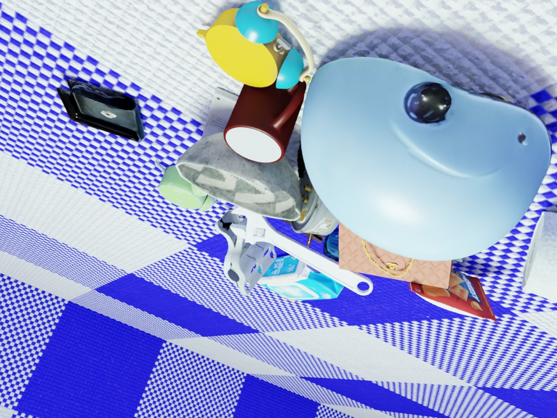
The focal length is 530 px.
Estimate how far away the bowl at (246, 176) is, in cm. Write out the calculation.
Opposite edges: (179, 158), (301, 206)
Actual size ≈ 17.8 cm
Size in the image = √((301 - 179)² + (206 - 158)²) = 131 px
Depth = focal length · actual size / size in the image = 530 · 17.8 / 131 = 72.0 cm
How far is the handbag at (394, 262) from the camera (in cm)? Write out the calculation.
Opposite edges: (338, 244), (449, 281)
Actual size ≈ 18.0 cm
Size in the image = √((449 - 338)² + (281 - 244)²) = 117 px
Depth = focal length · actual size / size in the image = 530 · 18.0 / 117 = 81.5 cm
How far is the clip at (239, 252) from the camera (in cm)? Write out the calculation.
Opposite edges: (215, 224), (265, 273)
Actual size ≈ 12.8 cm
Size in the image = √((265 - 215)² + (273 - 224)²) = 70 px
Depth = focal length · actual size / size in the image = 530 · 12.8 / 70 = 96.9 cm
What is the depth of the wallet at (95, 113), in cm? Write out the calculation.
Opposite edges: (58, 94), (142, 121)
Actual size ≈ 12.8 cm
Size in the image = √((142 - 58)² + (121 - 94)²) = 88 px
Depth = focal length · actual size / size in the image = 530 · 12.8 / 88 = 77.1 cm
